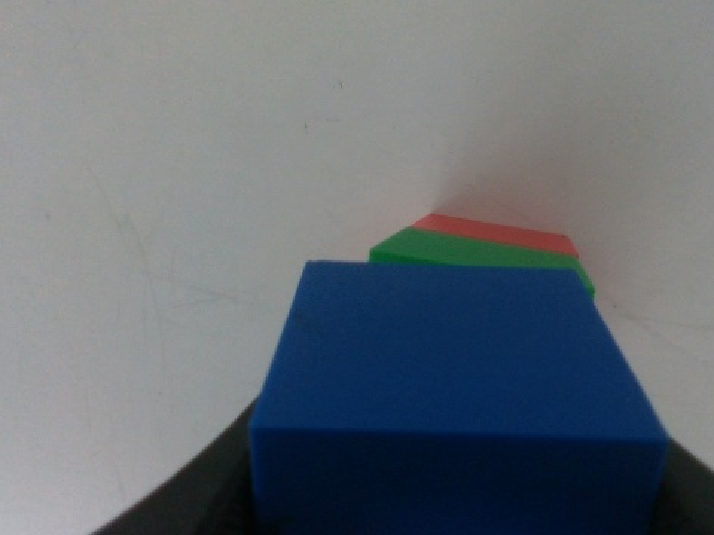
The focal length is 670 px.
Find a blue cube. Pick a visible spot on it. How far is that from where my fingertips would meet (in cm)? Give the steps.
Where the fingertips would meet: pixel (437, 445), depth ≈ 11.9 cm
Blue cube: pixel (454, 418), depth ≈ 8.6 cm
Forward = object depth − fingertip depth = 8.6 − 11.9 = -3.3 cm
Right of the fingertips ≈ 0.0 cm
Down from the fingertips ≈ -1.2 cm
Distance = √(forward² + right² + down²) = √((-3.3)² + 0.0² + (-1.2)²) = 3.5 cm
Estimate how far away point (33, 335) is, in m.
0.288
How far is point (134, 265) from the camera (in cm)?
27.4
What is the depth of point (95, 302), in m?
0.280
